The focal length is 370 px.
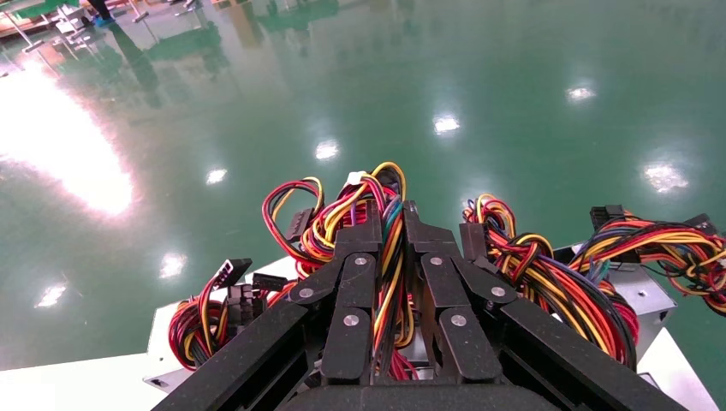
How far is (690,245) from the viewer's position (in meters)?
0.260

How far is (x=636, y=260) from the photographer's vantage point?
0.861ft

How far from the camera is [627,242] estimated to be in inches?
10.21
